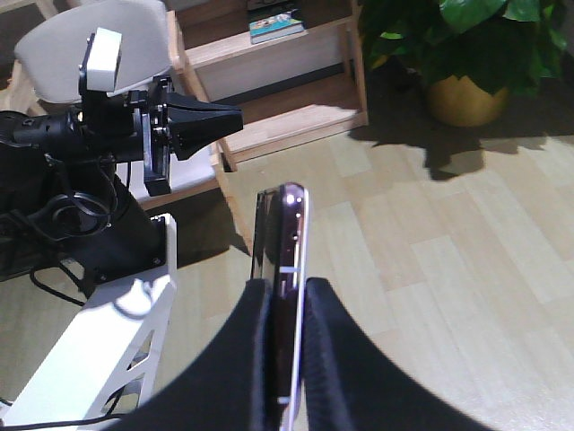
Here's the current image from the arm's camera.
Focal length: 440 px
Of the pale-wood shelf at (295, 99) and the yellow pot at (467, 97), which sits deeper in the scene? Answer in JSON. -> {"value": "pale-wood shelf"}
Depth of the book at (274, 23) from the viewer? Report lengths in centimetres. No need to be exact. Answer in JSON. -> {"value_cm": 148}
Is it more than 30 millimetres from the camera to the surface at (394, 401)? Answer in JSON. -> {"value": true}
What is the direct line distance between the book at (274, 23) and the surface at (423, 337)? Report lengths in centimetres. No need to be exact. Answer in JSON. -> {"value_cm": 107}
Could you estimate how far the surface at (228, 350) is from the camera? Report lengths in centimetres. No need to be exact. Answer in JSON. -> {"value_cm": 8}
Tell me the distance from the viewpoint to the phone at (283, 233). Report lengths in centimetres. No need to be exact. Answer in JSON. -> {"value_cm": 12}
